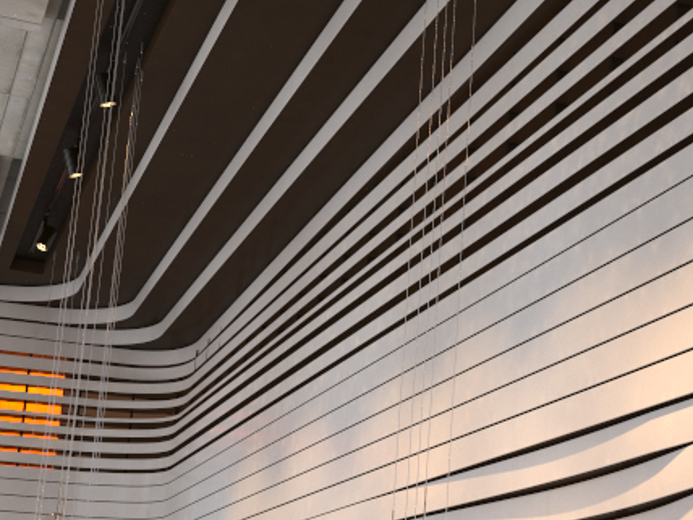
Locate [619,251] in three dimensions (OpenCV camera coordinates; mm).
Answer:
(1187, -33, 6192)

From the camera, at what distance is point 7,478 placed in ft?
51.8

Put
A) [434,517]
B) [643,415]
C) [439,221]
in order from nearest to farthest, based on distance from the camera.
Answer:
[643,415], [434,517], [439,221]

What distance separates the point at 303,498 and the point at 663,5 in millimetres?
5102

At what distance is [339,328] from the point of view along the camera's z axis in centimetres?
1006

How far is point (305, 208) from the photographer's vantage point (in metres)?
11.4

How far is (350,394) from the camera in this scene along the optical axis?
9.55 metres

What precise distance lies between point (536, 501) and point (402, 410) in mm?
1783

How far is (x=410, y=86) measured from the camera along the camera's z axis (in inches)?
356

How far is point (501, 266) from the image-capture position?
24.4 ft

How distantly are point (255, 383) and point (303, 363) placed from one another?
4.26 ft

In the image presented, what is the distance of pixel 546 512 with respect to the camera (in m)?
6.74

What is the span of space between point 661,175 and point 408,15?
2.95 m

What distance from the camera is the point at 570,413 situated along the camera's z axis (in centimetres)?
637

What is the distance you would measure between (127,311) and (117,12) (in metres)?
6.43

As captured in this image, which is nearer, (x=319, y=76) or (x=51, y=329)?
(x=319, y=76)

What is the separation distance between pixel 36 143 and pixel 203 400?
3.63 metres

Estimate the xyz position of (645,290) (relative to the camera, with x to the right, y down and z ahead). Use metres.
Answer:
(1.24, 0.13, 5.91)

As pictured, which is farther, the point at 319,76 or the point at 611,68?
the point at 319,76

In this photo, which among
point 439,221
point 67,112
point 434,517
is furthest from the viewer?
point 67,112

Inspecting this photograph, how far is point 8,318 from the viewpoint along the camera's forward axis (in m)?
16.2

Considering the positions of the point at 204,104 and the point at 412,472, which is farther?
the point at 204,104

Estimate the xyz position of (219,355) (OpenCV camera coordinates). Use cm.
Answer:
(-127, 97, 1435)
